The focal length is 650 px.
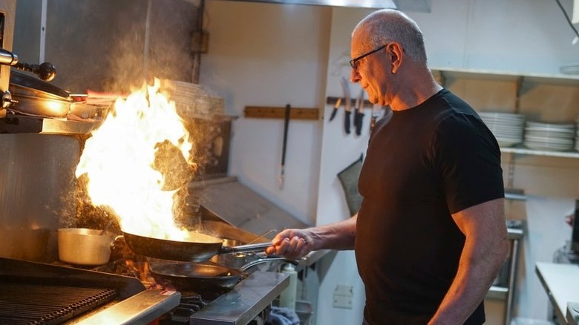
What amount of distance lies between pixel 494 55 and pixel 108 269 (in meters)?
2.96

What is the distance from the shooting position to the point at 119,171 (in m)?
2.49

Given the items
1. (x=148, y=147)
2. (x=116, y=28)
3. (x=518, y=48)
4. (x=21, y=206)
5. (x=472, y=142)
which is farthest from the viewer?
(x=518, y=48)

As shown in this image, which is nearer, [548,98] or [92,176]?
[92,176]

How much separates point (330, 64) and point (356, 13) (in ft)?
1.18

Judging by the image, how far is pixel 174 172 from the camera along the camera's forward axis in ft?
11.1

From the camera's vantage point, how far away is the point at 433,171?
5.81 ft

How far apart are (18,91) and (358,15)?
107 inches

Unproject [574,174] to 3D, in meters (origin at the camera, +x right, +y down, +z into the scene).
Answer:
(1.85, 0.08, 4.21)

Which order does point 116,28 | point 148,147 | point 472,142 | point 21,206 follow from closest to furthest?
1. point 472,142
2. point 21,206
3. point 148,147
4. point 116,28

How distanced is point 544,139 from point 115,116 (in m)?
2.65

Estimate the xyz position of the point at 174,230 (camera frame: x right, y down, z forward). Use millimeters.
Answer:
(-408, 242, 2316)

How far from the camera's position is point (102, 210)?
101 inches

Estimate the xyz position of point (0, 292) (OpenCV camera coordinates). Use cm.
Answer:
(-76, 34, 172)

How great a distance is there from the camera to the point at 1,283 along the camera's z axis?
5.99ft

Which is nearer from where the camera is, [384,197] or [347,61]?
[384,197]

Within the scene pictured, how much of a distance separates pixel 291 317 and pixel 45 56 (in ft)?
4.95

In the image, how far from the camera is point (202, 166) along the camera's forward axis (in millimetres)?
4113

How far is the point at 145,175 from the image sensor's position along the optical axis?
2.56 meters

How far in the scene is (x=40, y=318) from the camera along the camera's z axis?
4.91 feet

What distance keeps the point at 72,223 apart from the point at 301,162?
2.19 meters

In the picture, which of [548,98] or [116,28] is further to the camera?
[548,98]

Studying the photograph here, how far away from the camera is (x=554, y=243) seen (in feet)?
14.0
